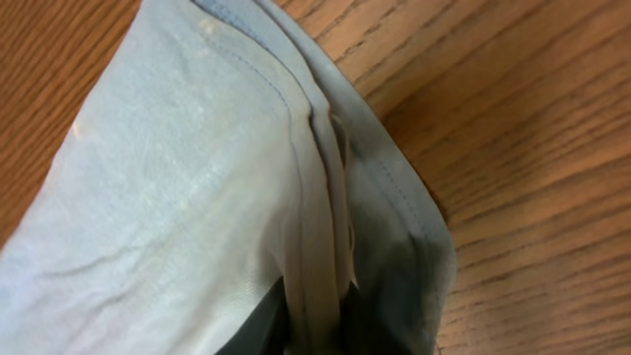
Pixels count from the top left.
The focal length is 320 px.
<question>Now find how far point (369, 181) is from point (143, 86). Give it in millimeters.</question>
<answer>Roughly 109 mm in a straight line.</answer>
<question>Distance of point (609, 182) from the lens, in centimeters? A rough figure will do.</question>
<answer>It's roughly 11 cm from the lens.</answer>
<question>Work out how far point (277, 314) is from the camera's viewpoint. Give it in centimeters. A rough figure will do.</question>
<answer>I'd say 7 cm.</answer>
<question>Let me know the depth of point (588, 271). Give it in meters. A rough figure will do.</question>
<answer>The camera is 0.12 m from point (588, 271).</answer>
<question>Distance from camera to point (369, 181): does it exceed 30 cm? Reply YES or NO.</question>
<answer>NO.</answer>
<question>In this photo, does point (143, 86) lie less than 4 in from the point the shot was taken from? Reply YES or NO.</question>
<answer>NO.</answer>
